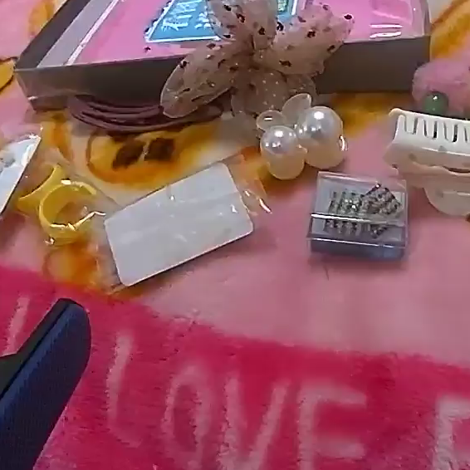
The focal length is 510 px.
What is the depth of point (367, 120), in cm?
30.3
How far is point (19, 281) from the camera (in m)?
0.24
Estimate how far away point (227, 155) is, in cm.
28.8
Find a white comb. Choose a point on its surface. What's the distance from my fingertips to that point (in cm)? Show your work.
Where the fingertips would meet: at (302, 306), depth ≈ 12.9 cm
White comb: at (461, 161), depth ≈ 22.7 cm
Forward = object depth - fingertip depth = 22.7 - 12.9 = 9.8 cm
Right of the fingertips ≈ 7.4 cm
Down from the fingertips ≈ -3.9 cm
Straight-line distance = sqrt(forward^2 + right^2 + down^2) = sqrt(9.8^2 + 7.4^2 + (-3.9)^2) = 12.9 cm
